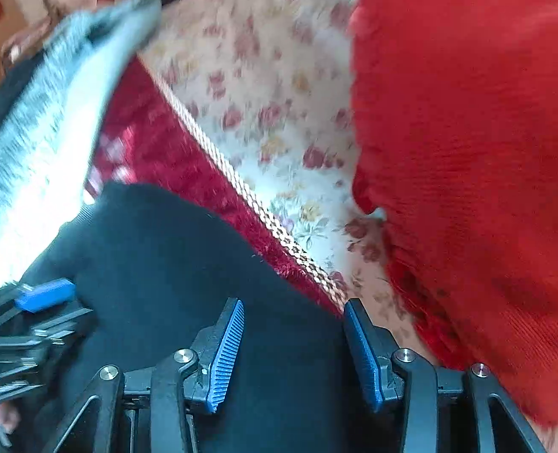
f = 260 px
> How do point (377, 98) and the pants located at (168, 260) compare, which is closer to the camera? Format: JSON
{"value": "point (377, 98)"}
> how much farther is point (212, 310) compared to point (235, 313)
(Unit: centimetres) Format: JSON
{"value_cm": 2.8}
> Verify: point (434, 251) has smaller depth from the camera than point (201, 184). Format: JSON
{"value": true}
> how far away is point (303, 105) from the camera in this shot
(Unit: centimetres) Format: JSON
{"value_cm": 25.4}
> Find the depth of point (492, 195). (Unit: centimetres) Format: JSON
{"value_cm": 7.1}
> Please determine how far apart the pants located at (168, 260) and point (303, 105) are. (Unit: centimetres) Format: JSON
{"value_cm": 20.2}
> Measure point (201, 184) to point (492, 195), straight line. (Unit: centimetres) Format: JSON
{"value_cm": 19.3}
